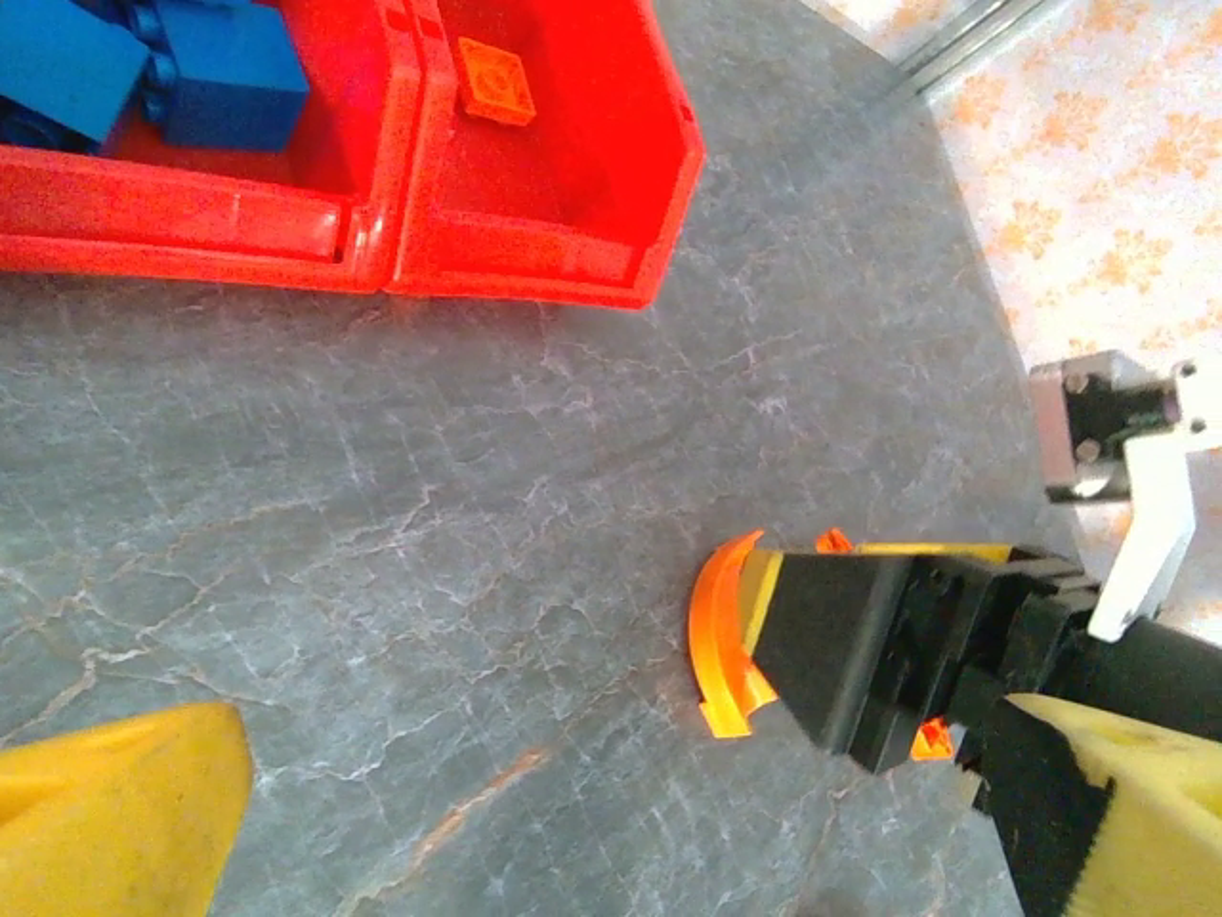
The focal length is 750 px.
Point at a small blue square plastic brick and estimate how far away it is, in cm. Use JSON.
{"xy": [226, 85], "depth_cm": 22.3}
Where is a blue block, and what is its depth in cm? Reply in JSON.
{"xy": [69, 65], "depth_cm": 19.4}
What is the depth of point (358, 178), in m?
0.224
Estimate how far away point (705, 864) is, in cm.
27.9
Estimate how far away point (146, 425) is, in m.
0.211
